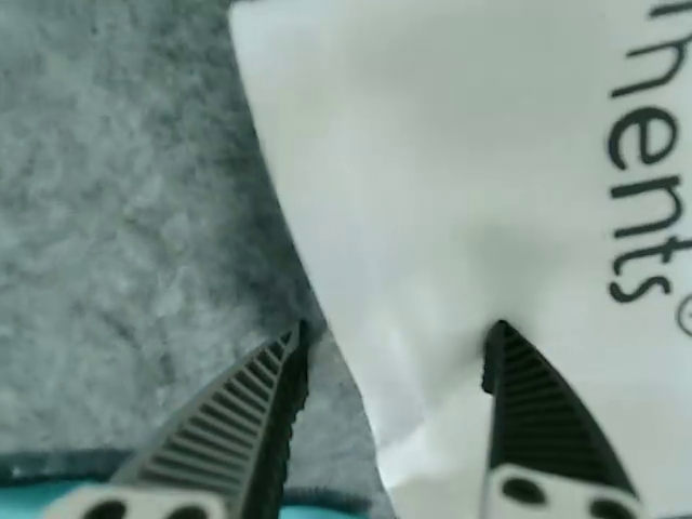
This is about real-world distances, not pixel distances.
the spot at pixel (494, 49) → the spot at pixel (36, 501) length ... 0.153 m
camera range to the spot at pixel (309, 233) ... 0.108 m
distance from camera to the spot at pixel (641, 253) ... 0.113 m
